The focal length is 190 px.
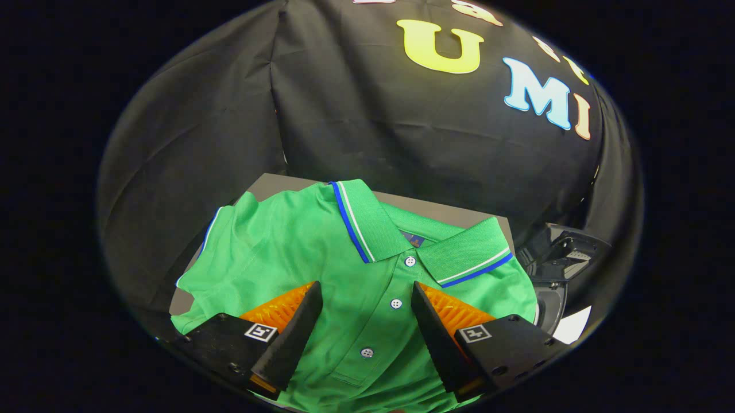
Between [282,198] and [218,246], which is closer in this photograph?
[218,246]

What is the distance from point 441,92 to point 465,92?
93 millimetres

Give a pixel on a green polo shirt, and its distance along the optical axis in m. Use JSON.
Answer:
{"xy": [298, 253], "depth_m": 0.149}

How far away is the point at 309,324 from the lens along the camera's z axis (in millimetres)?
93

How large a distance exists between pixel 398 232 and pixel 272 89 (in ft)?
2.413

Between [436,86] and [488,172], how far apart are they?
17.71 inches

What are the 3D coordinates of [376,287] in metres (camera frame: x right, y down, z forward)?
(0.003, 0.070, 0.132)

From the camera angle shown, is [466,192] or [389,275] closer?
[389,275]

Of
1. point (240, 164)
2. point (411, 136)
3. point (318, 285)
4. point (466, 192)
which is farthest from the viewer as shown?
point (466, 192)

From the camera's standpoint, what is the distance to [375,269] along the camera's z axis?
143 mm

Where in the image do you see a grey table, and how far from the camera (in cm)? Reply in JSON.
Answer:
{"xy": [270, 183], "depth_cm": 26.4}

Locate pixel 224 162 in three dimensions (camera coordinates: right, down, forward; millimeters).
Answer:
(-495, -178, 445)

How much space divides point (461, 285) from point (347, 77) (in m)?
0.715

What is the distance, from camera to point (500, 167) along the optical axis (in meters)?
0.624

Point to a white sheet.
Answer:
[574,327]

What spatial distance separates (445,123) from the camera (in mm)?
569

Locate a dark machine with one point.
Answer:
(554,269)

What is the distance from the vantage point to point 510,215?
2.560ft

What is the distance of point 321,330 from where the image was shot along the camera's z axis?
4.08 inches

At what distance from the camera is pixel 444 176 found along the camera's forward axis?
71.7 centimetres

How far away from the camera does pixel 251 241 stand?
0.148 metres
